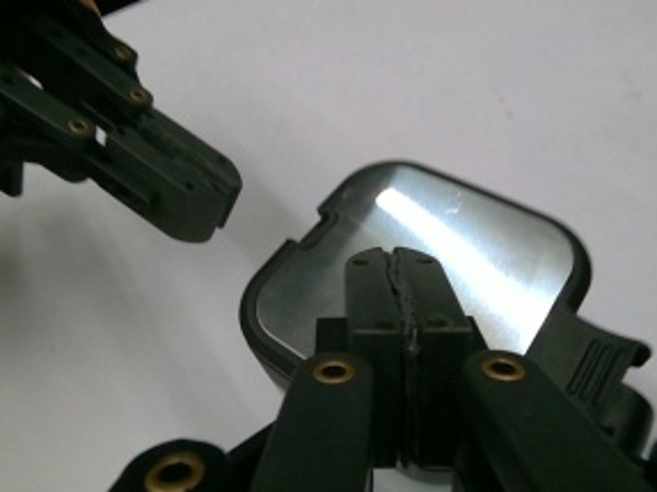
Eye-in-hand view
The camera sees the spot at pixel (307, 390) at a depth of 2.6 inches.
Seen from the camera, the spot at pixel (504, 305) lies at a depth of 4.2 inches.
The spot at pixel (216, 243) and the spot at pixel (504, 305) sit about 7.1 inches from each other.
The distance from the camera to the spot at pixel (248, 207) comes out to 10.7 inches.
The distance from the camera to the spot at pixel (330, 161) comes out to 11.2 inches.
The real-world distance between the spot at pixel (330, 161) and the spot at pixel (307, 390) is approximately 8.9 inches.
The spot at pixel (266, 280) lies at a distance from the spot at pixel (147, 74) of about 11.4 inches.
